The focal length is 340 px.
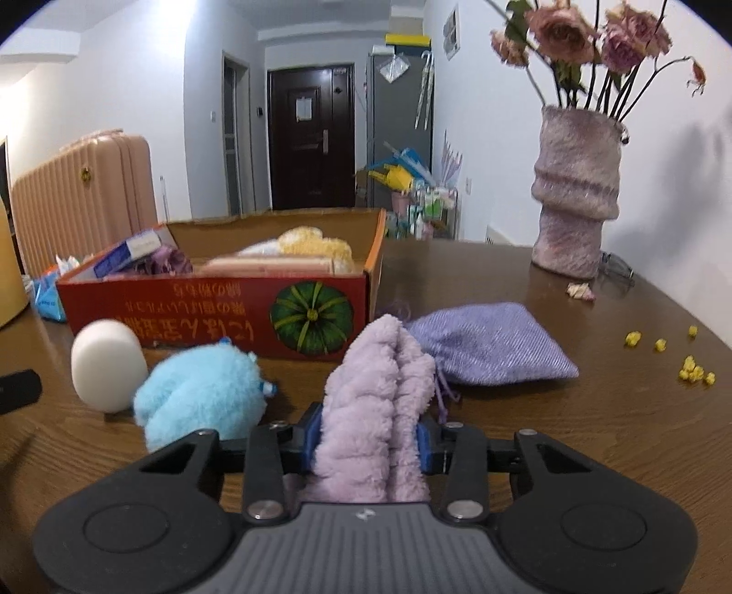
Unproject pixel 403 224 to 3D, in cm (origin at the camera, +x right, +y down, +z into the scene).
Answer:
(26.1, -75.2, 234.7)

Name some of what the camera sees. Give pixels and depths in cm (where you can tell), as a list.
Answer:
- lilac fluffy cloth [379, 392]: 11.7 cm
- bench [571, 438]

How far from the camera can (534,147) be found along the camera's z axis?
87.3 centimetres

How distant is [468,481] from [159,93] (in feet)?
10.37

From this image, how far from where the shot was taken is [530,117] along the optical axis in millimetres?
856

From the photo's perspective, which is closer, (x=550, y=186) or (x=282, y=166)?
(x=550, y=186)

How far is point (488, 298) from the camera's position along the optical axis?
0.35 m

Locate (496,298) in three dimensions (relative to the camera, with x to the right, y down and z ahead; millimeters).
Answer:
(142, -34, 354)

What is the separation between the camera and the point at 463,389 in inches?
8.89

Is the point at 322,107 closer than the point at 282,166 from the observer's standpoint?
Yes

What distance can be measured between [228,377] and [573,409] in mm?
226

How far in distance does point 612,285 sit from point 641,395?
0.883 feet

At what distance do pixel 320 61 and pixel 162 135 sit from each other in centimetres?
260.4

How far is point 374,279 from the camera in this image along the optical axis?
10.04 inches

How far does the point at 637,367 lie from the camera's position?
23.9 cm

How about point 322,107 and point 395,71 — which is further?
point 322,107

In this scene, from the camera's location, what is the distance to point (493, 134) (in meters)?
1.22

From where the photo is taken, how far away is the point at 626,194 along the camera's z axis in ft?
1.59
